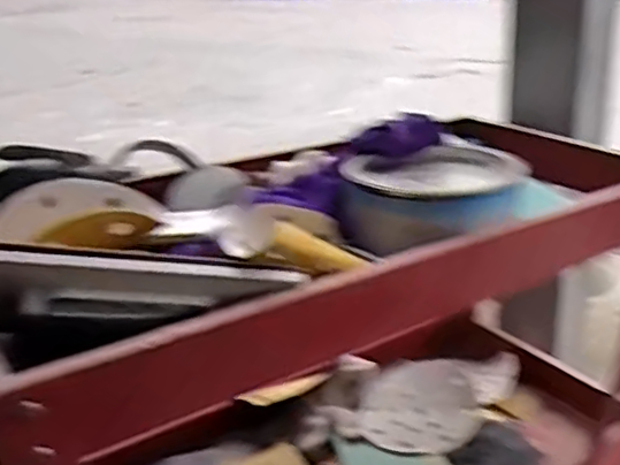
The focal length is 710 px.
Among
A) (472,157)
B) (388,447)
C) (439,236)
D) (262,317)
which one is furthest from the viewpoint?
(388,447)

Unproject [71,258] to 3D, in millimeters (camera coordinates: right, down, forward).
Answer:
(-139, 16, 437)

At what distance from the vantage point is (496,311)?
1020 mm

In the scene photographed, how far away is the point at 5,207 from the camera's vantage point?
0.545 m

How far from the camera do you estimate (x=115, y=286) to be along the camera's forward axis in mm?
456

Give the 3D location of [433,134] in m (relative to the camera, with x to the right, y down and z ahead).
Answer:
(0.114, -0.091, 0.649)

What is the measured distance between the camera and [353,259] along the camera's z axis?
497 mm

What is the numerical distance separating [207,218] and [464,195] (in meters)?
0.220

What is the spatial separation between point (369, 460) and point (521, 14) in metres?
0.546

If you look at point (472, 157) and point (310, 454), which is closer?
point (472, 157)

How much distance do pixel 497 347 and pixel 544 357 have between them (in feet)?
0.245

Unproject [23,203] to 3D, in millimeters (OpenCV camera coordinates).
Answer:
(-205, -20, 545)

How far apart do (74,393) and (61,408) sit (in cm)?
1.0

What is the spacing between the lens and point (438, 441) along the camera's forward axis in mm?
793

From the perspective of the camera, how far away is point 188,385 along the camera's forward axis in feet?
1.456

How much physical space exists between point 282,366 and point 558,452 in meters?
0.522

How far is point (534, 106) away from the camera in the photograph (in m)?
0.859

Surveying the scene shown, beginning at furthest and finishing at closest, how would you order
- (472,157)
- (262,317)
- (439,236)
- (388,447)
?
(388,447) → (472,157) → (439,236) → (262,317)

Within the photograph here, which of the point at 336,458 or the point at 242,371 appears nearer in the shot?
the point at 242,371

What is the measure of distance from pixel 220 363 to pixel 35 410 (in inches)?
4.22

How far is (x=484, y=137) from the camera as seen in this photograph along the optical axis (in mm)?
922

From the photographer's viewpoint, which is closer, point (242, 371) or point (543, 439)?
point (242, 371)

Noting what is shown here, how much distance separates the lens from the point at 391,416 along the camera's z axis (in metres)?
0.839
